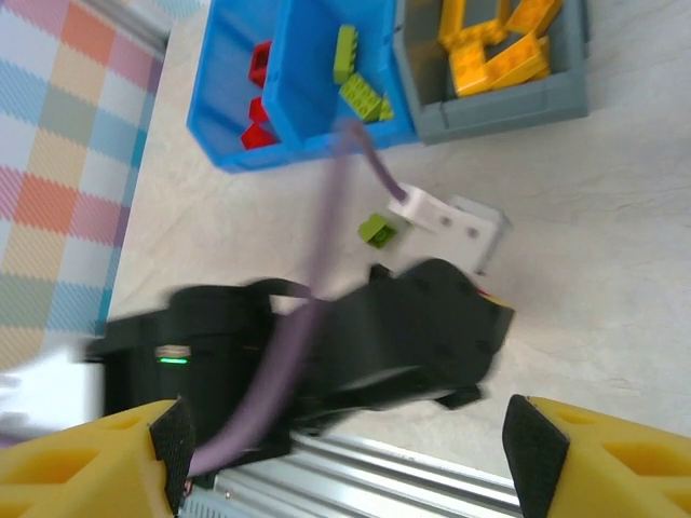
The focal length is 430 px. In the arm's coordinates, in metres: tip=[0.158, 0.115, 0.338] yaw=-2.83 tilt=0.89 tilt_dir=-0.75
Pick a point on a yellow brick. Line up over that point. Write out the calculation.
Yellow brick: at (510, 69)
Going straight down, the gripper lands at: (546, 391)
Gap right in the image ≈ 0.015 m, after correcting for the viewing angle (in raw pixels, the point is left of the landing spot)
Gap up in the image ≈ 0.290 m
Image right, in the arm's axes = (cos(yaw), sin(yaw)) = (cos(-2.83), sin(-2.83)) = (-0.952, -0.307)
Image up, in the arm's axes = (-sin(yaw), cos(yaw)) = (0.307, -0.952)
Move = gap right · image right + gap up · image up = 0.015 · (-0.952, -0.307) + 0.290 · (0.307, -0.952) = (0.075, -0.281) m
Goal = tip + move = (0.158, 0.115) + (0.075, -0.281) = (0.233, -0.166) m
Distance to move = √(0.075² + (-0.281)²) = 0.291 m
Lined up before the move (within 0.02 m)? 0.291 ≥ 0.02, so no
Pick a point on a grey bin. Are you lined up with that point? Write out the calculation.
Grey bin: at (445, 118)
Going straight down, the gripper lands at: (546, 391)
Gap right in the image ≈ -0.049 m
Gap up in the image ≈ 0.256 m
Image right, in the arm's axes = (cos(yaw), sin(yaw)) = (cos(-2.83), sin(-2.83)) = (-0.952, -0.307)
Image up, in the arm's axes = (-sin(yaw), cos(yaw)) = (0.307, -0.952)
Move = gap right · image right + gap up · image up = -0.049 · (-0.952, -0.307) + 0.256 · (0.307, -0.952) = (0.125, -0.229) m
Goal = tip + move = (0.158, 0.115) + (0.125, -0.229) = (0.283, -0.114) m
Distance to move = √(0.125² + (-0.229)²) = 0.261 m
Lined up (within 0.02 m)? 0.261 ≥ 0.02, so no
